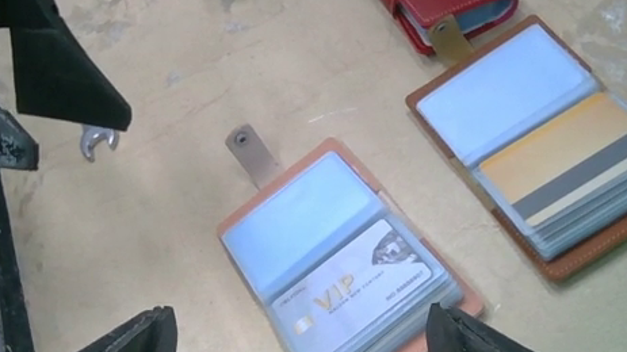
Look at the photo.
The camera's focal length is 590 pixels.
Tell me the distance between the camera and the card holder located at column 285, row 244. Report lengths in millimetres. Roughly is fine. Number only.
376

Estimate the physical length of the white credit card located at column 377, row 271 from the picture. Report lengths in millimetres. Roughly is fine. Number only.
90

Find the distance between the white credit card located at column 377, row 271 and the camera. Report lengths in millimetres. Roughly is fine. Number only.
336

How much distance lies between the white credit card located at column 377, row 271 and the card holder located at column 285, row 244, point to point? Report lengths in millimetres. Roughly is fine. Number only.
68

